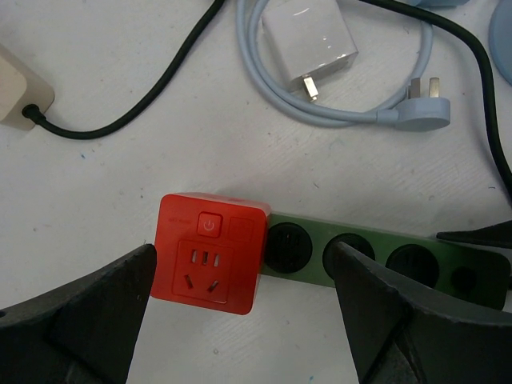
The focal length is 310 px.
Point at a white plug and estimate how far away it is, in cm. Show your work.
Pixel: (312, 43)
Endpoints: (276, 61), (348, 30)
Span in the image = √((348 − 276)² + (61 − 30)²) = 78 px
Physical span ≈ 5.5 cm
Depth = focal length × physical span ÷ span in the image = 310 × 5.5 ÷ 78 = 21.9 cm
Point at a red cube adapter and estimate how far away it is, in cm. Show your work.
Pixel: (210, 235)
Endpoints: (155, 243), (262, 260)
Span in the image = √((262 − 155)² + (260 − 243)²) = 108 px
Physical span ≈ 5.8 cm
Depth = focal length × physical span ÷ span in the image = 310 × 5.8 ÷ 108 = 16.6 cm
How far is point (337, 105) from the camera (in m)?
0.249
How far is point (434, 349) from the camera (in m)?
0.063
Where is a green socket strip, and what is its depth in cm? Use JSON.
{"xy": [491, 267], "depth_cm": 21.2}
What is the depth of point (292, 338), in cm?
25.3
